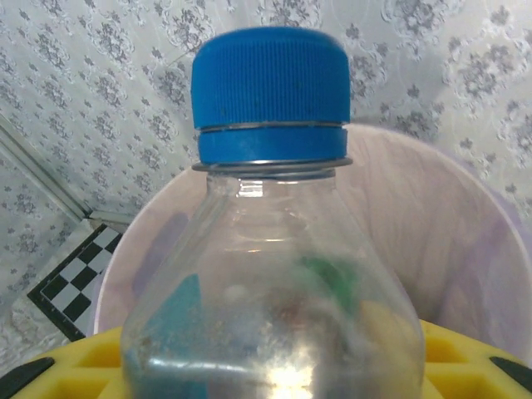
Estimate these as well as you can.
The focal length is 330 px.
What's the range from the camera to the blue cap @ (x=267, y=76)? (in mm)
66
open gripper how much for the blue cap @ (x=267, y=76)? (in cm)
4
